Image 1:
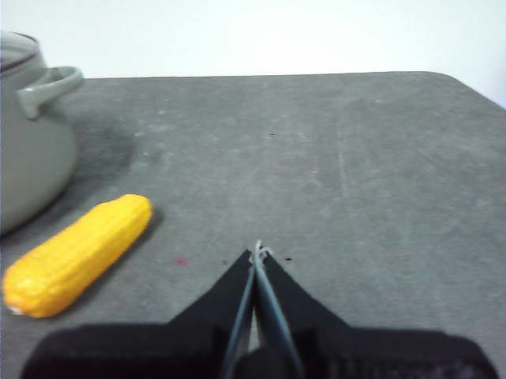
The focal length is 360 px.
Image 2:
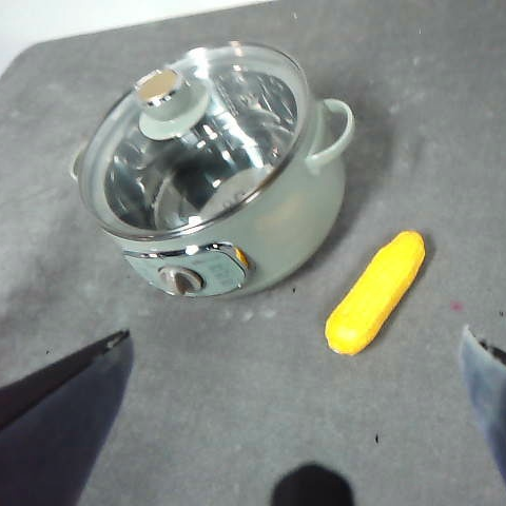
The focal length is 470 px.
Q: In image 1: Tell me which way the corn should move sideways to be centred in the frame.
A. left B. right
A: B. right
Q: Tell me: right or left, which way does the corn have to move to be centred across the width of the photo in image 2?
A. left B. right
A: A. left
